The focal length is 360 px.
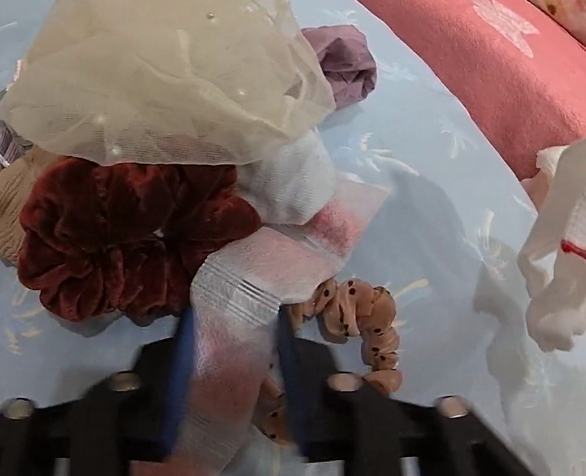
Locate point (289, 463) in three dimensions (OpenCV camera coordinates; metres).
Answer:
(0.002, 0.086, 0.118)

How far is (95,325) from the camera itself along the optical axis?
0.124 meters

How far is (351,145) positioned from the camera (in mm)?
214

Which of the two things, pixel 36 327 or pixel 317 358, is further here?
pixel 36 327

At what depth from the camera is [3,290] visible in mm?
115

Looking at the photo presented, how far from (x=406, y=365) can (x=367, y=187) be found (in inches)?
3.46

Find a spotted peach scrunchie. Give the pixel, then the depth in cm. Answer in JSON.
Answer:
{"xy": [365, 314], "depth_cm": 14.4}

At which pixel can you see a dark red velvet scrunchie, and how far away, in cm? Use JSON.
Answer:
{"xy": [124, 238], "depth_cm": 10.4}

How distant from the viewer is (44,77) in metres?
0.087

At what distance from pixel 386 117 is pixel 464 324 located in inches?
5.83

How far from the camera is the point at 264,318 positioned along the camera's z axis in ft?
0.379

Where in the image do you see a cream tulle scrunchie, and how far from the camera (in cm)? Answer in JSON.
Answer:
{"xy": [171, 74], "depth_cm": 8.6}

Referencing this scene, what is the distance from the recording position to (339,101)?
21.2 centimetres

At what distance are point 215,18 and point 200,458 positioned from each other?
0.481ft

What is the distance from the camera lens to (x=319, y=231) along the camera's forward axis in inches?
5.79

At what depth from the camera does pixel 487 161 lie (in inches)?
10.07

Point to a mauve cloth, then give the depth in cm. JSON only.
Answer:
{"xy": [347, 68], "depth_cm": 17.9}

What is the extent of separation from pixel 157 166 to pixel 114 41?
0.040 m

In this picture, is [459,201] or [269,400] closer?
[269,400]

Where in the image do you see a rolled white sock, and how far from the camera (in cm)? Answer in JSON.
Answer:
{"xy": [288, 185], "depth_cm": 13.4}

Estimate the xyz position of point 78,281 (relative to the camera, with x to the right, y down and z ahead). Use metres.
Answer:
(-0.068, 0.015, 0.100)

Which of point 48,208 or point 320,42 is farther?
point 320,42
